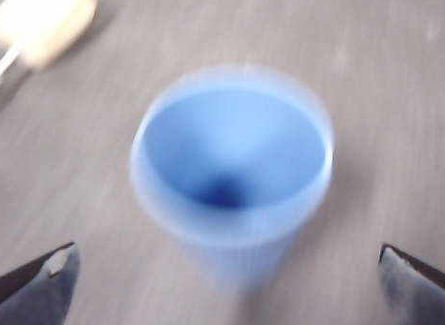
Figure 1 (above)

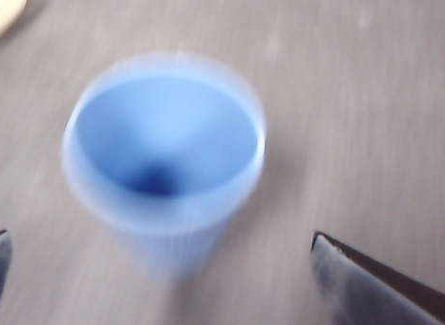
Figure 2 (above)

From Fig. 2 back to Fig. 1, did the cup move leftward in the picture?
no
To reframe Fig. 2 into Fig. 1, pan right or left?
left
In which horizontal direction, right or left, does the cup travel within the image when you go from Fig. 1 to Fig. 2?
left
